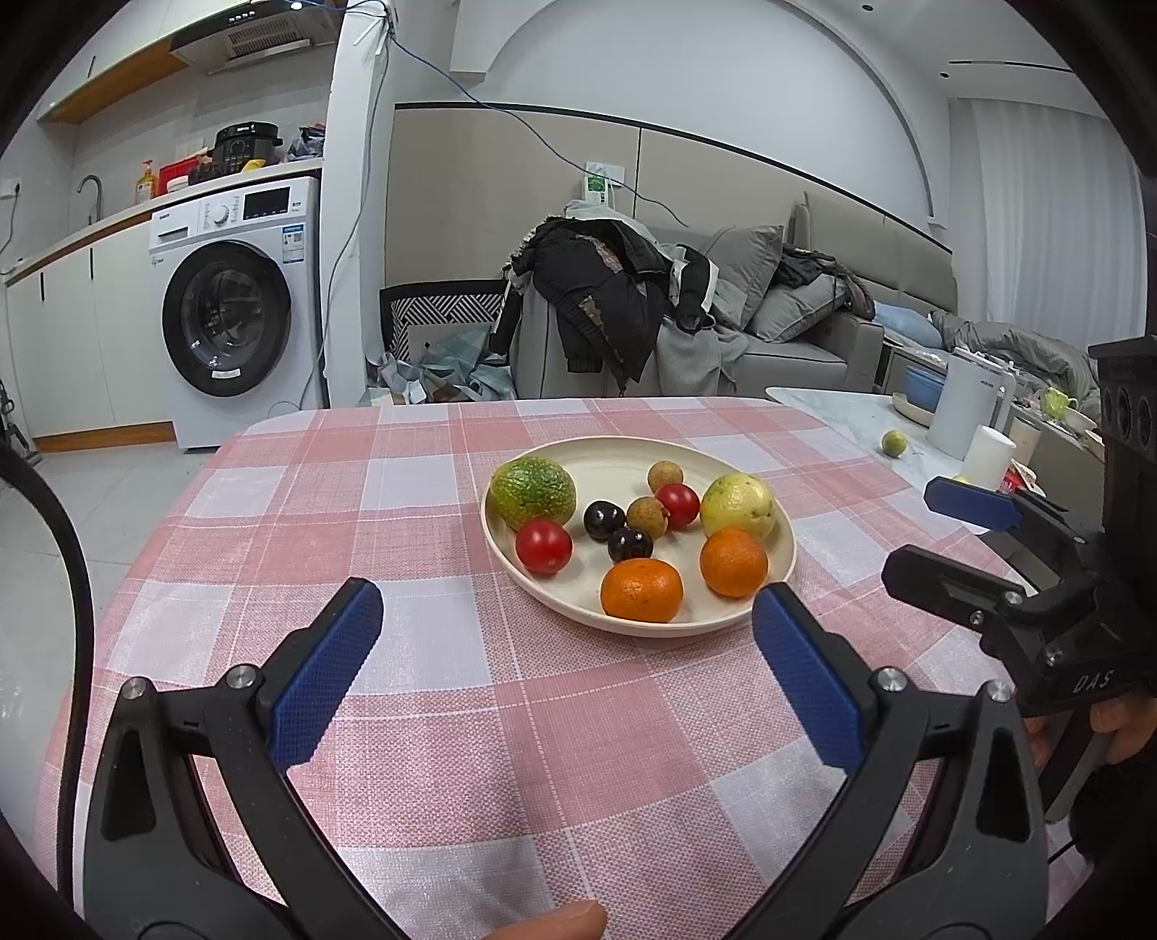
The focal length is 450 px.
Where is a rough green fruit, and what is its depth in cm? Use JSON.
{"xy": [534, 494], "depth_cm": 24.6}
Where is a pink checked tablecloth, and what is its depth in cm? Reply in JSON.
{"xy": [434, 507], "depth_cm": 29.2}
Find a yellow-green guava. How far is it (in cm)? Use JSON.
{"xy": [738, 505], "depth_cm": 24.2}
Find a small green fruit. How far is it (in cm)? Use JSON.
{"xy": [895, 443], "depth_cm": 61.6}
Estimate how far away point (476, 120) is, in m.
1.342
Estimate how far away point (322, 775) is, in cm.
12.0
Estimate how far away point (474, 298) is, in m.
1.661
